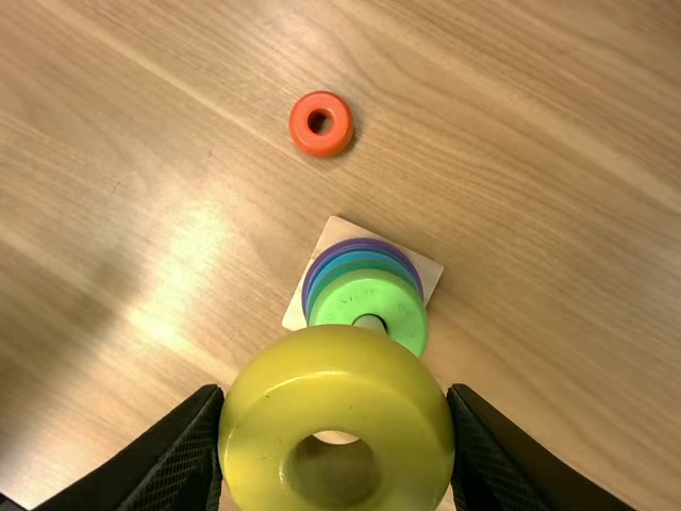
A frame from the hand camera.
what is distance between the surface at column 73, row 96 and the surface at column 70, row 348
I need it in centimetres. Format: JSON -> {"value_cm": 19}
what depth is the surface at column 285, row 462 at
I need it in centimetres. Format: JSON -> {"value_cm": 8}
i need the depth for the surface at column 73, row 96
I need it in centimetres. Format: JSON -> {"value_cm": 30}
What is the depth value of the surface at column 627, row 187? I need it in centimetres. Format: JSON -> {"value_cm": 28}
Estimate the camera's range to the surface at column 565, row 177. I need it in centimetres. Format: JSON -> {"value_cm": 29}
